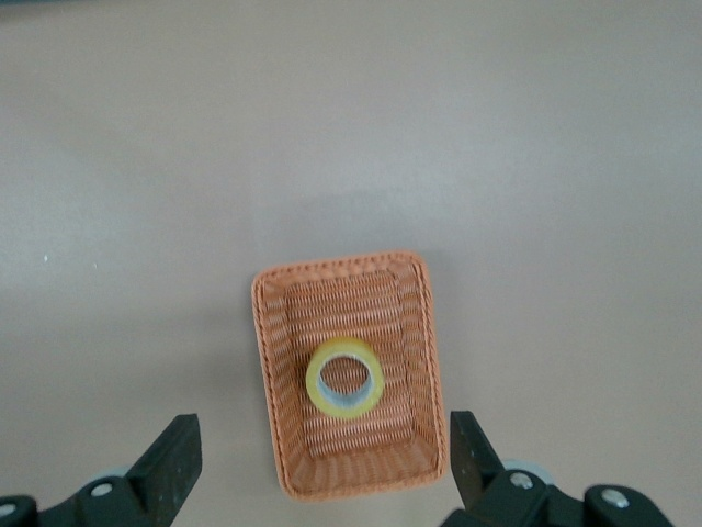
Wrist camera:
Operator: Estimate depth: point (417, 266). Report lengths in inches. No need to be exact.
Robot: It's roughly 23 inches from the lens.
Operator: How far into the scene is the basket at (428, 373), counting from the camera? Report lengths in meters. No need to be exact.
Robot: Depth: 0.60 meters.
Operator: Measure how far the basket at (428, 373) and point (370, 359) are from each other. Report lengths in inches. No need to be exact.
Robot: They're about 3 inches apart.
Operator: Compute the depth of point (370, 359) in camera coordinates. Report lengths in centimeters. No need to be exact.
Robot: 61 centimeters.
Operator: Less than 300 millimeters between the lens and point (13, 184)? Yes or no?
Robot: no
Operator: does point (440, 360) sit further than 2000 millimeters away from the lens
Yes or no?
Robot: no
